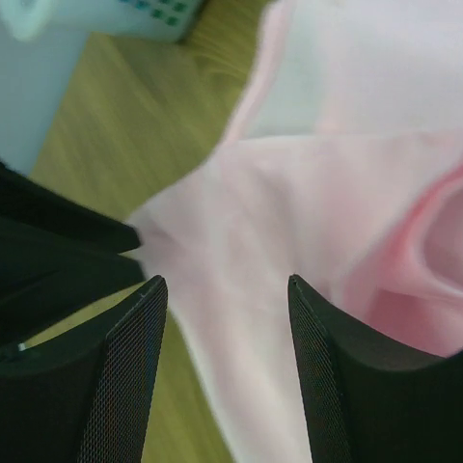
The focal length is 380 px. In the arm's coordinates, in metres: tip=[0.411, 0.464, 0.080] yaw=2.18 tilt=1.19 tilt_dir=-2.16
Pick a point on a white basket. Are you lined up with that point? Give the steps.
White basket: at (155, 19)
Where the gripper would land if it went straight down: (306, 286)
Offset right in the picture ≈ -0.082 m
Offset up in the picture ≈ 0.176 m
Picture right, in the arm's axes = (cos(yaw), sin(yaw)) = (cos(2.18), sin(2.18)) = (-0.572, 0.820)
Picture up, in the arm's axes = (-sin(yaw), cos(yaw)) = (-0.820, -0.572)
Move = offset right × picture right + offset up × picture up = -0.082 × (-0.572, 0.820) + 0.176 × (-0.820, -0.572) = (-0.097, -0.168) m
New position = tip + move = (0.411, 0.464) + (-0.097, -0.168) = (0.314, 0.296) m
Distance to move = √((-0.097)² + (-0.168)²) = 0.194 m
Lined up (within 0.02 m)? 0.194 ≥ 0.02, so no
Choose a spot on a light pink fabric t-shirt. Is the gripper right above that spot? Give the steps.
Light pink fabric t-shirt: at (376, 169)
Where the gripper would land if it went straight down: (306, 286)
Offset right in the picture ≈ 0.043 m
Offset up in the picture ≈ 0.051 m
Picture right, in the arm's axes = (cos(yaw), sin(yaw)) = (cos(2.18), sin(2.18)) = (-0.572, 0.820)
Picture up, in the arm's axes = (-sin(yaw), cos(yaw)) = (-0.820, -0.572)
Move = offset right × picture right + offset up × picture up = 0.043 × (-0.572, 0.820) + 0.051 × (-0.820, -0.572) = (-0.066, 0.006) m
New position = tip + move = (0.411, 0.464) + (-0.066, 0.006) = (0.345, 0.470) m
Distance to move = √((-0.066)² + 0.006²) = 0.066 m
Lined up (within 0.02 m)? 0.066 ≥ 0.02, so no
